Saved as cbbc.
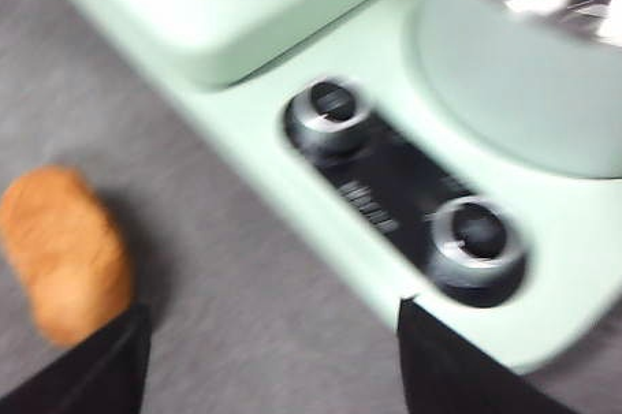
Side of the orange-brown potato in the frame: left.
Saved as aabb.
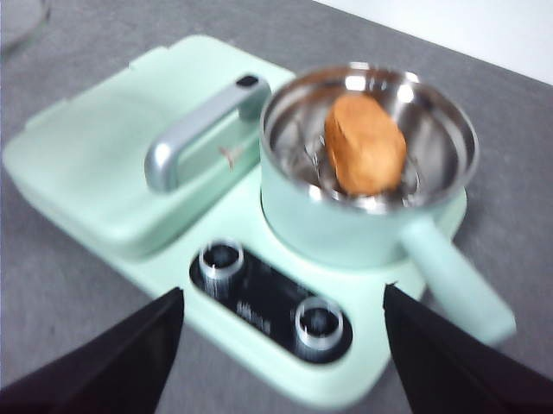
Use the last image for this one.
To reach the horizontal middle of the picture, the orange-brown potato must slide left.
